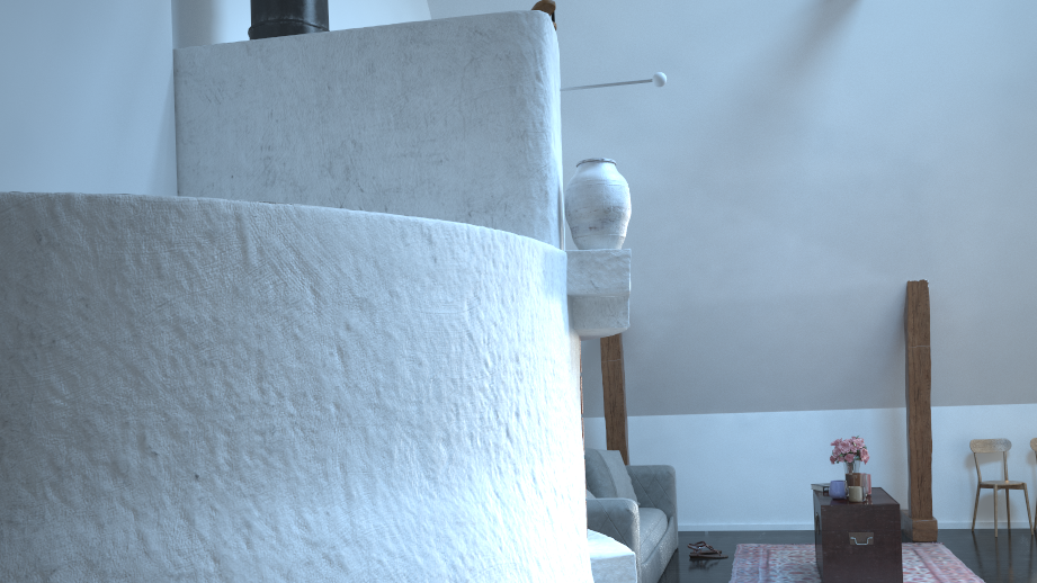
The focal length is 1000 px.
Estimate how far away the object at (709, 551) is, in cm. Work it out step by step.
Endpoints: (689, 557), (727, 557)
Real size ≈ 26.2 cm
Apparent size = 727 − 689 = 38 px
Depth = focal length × real size ÷ apparent size = 1000 × 26.2 ÷ 38 = 689.5 cm
